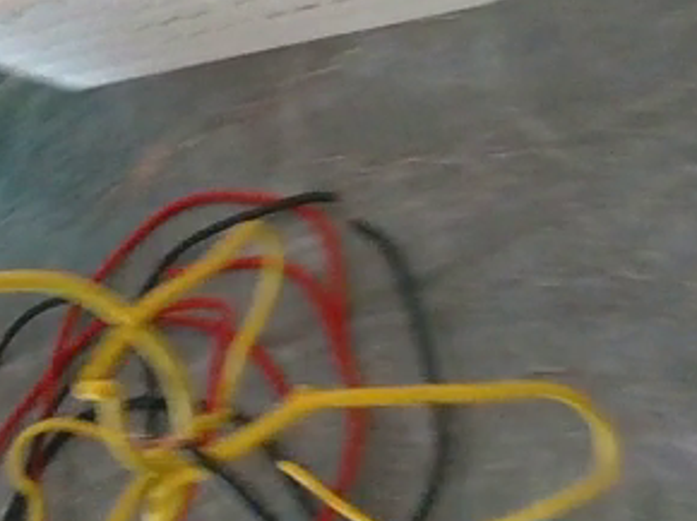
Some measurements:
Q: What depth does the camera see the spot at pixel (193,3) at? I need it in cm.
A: ~27.0 cm
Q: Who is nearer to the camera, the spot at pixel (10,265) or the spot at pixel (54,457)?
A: The spot at pixel (54,457)
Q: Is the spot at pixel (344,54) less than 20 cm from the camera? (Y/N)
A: N
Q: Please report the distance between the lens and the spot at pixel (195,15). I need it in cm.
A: ~28.1 cm
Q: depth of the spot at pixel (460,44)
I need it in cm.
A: ~28.9 cm
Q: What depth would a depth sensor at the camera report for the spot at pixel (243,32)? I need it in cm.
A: ~29.9 cm
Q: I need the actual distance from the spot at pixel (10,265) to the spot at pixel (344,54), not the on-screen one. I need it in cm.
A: ~15.5 cm
